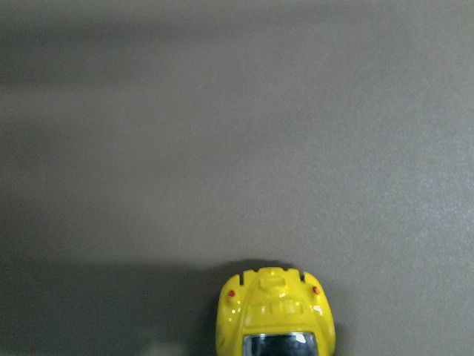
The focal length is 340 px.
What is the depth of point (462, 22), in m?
0.146
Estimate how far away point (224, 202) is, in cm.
15.1
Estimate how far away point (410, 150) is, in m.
0.150
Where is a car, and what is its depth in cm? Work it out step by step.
Position in the image: (274, 311)
Opposite edges: (217, 311), (330, 311)
Size in pixels = 330 - 217 = 113 px
True size ~ 4.6 cm
Distance from the camera = focal length * true size / size in pixels = 340 * 4.6 / 113 = 13.8 cm
